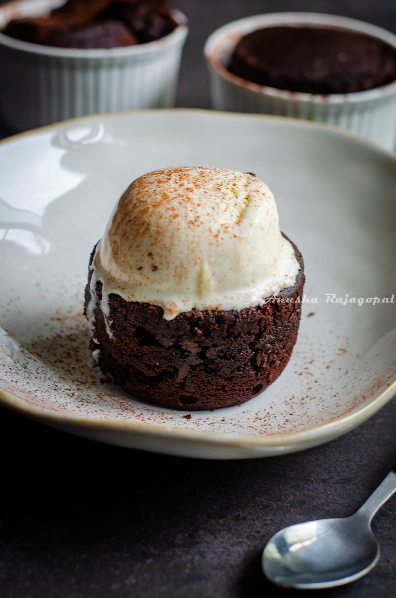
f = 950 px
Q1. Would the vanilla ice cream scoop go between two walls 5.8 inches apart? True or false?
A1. true

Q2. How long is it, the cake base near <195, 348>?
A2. 2.7 inches

